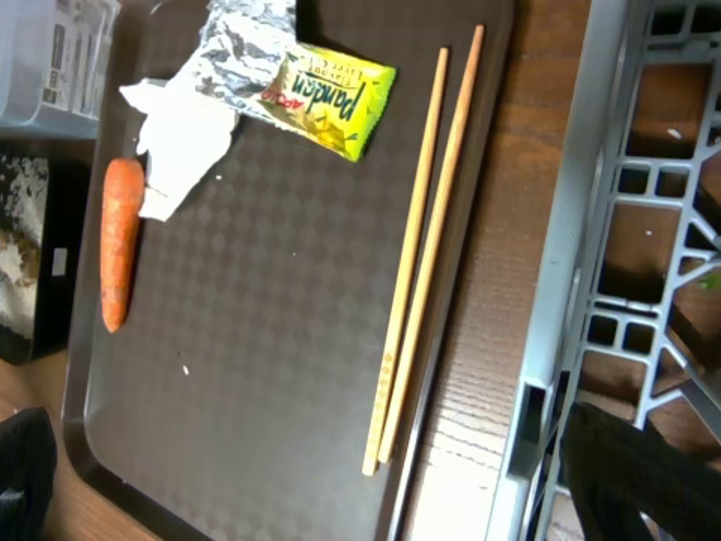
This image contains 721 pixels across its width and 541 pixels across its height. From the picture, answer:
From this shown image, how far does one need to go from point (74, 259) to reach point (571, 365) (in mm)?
376

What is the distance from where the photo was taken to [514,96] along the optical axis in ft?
0.837

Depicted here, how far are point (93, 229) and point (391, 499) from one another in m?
0.302

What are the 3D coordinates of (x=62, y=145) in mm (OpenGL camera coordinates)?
(-267, 113, -411)

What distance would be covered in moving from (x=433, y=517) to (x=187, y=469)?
7.21 inches

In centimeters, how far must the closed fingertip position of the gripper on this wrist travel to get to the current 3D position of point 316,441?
21.9

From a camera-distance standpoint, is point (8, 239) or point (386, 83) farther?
point (8, 239)

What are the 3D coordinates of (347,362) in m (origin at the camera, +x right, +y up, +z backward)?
(-0.008, -0.055, -0.291)

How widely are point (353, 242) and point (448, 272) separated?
0.061 metres

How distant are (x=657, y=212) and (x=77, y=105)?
14.92 inches

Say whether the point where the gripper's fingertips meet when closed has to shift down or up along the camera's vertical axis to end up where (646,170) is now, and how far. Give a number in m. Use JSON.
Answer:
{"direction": "up", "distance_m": 0.077}

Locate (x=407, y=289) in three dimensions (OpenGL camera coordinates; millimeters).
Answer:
(25, -10, -273)

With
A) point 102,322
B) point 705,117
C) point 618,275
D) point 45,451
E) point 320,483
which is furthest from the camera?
point 102,322

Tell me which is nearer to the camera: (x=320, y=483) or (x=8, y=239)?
(x=320, y=483)

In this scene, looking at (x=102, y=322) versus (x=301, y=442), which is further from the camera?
(x=102, y=322)

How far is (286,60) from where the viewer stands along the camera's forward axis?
0.284 meters

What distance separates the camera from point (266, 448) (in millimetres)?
317

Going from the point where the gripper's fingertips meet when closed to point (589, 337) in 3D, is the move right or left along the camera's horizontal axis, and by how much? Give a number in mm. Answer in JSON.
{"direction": "right", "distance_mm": 111}

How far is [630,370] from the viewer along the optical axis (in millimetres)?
230

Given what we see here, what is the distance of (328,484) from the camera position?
297 mm

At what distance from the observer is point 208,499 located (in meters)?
0.339

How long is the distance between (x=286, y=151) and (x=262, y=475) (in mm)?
214

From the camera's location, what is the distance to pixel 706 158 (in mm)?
208

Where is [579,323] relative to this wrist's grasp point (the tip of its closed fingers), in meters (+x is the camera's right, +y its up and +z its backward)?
(0.095, 0.013, -0.105)

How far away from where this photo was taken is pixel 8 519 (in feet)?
0.234

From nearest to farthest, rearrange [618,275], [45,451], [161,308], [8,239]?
[45,451] < [618,275] < [161,308] < [8,239]

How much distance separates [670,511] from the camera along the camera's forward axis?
0.228 feet
